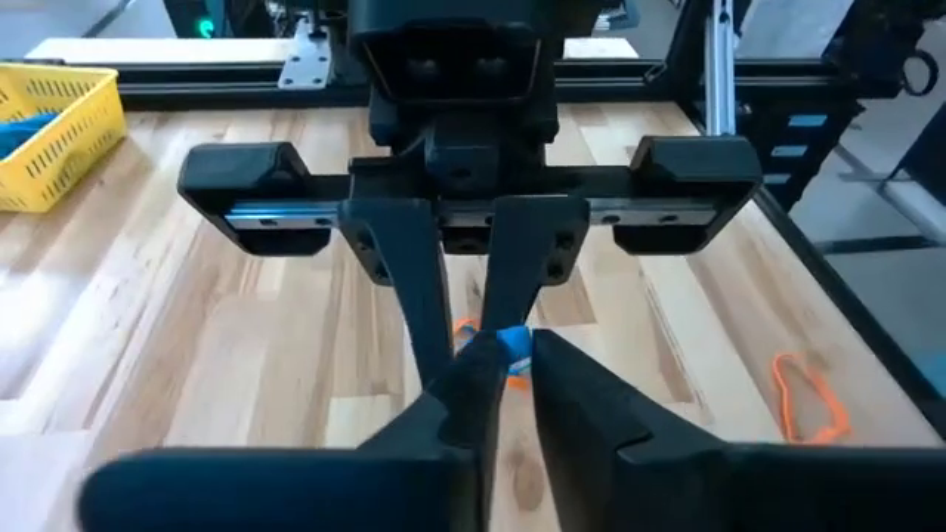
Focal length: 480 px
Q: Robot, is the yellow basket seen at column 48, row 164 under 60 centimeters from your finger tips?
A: Yes.
